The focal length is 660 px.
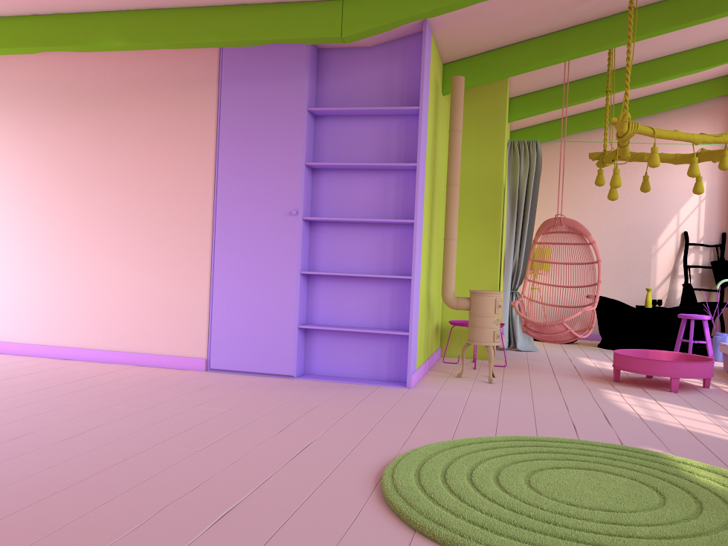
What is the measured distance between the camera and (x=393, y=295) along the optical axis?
18.9 feet

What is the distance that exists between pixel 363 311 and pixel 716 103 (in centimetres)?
732

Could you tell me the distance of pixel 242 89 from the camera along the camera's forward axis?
5.81 m

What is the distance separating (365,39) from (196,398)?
326cm

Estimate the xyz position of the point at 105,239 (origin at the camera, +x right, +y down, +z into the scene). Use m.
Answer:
(-2.41, -0.31, 6.14)

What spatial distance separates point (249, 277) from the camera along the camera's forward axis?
19.0 ft

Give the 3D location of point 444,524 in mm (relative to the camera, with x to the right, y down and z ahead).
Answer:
(302, 946, 2474)

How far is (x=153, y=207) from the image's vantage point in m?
6.02

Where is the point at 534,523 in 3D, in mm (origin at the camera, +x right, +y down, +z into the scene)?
(650, 956, 2517)

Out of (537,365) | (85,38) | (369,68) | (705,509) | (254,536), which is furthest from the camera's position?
(537,365)

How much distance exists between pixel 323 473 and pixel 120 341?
11.8 feet

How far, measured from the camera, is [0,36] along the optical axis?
5452mm

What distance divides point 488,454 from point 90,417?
2409 mm

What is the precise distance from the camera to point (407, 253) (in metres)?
5.74

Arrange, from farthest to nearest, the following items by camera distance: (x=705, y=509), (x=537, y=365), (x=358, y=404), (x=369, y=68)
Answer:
(x=537, y=365) > (x=369, y=68) > (x=358, y=404) > (x=705, y=509)

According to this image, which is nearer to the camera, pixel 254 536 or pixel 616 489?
pixel 254 536

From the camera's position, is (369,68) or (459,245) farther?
(459,245)

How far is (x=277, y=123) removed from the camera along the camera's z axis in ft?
18.8

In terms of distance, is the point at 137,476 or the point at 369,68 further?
the point at 369,68

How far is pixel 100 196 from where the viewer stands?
20.2 ft

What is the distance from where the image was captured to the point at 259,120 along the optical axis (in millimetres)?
5770

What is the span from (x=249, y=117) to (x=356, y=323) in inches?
80.1

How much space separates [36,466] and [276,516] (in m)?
1.29
